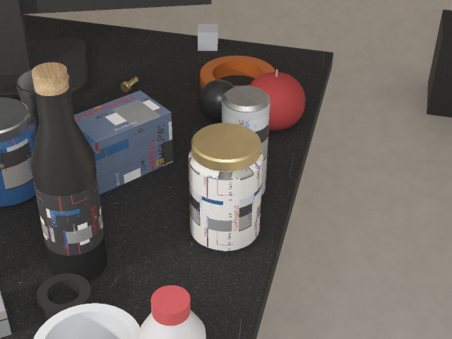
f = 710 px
What depth does the camera see the bolt at (128, 85) at? Roughly is fine. -> approximately 104 centimeters
Looking at this photo, is the jar at (225, 186) farther from the camera than the point at (140, 138)? -> no
Check whether the distance from the camera to the point at (29, 190) is below 56 centimeters. -> no
Depth to the bottle at (66, 180), please. Roughly is fine. -> approximately 65 centimeters
Compared with the point at (313, 318), is the block at (207, 37) farther from the camera? -> no
